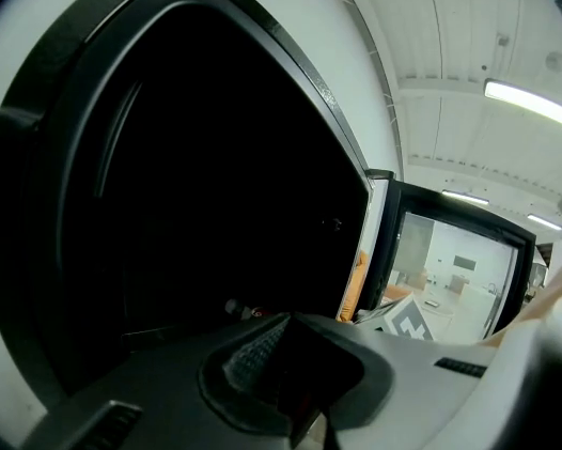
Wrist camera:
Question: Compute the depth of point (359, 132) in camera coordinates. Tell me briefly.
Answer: Close to 103.3 cm.

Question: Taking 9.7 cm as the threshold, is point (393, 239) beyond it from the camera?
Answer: Yes

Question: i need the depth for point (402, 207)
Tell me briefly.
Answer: Looks like 23.7 cm.

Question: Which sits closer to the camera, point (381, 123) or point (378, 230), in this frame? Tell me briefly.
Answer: Closer: point (378, 230)

